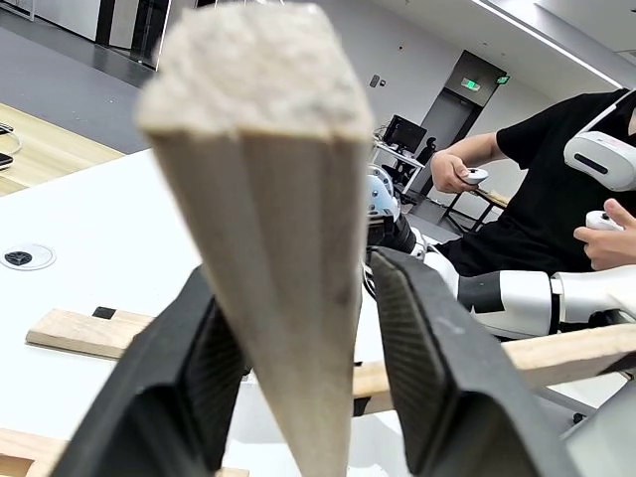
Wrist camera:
How far into the scene is pixel <34, 227>, counting from the camera?
Answer:
It's 441 mm away.
How far does pixel <206, 126> lie from the point of view of this shot?
Answer:
Roughly 43 mm.
how far is pixel <34, 227> from pixel <394, 369> in real life
Answer:
About 571 mm, straight-line.
Which lies at the greater depth: pixel <224, 338> or pixel <83, 290>?
Answer:
I think pixel <83, 290>.
Is pixel <399, 390> nearer the camera than pixel <25, 318> is?
Answer:
yes
Give an estimate of the distance between pixel <83, 290> and pixel <25, 318>.
Answer:
I get 68 mm.
From pixel <399, 390>, how far is pixel <224, 338>?
Answer:
It comes to 41 mm.
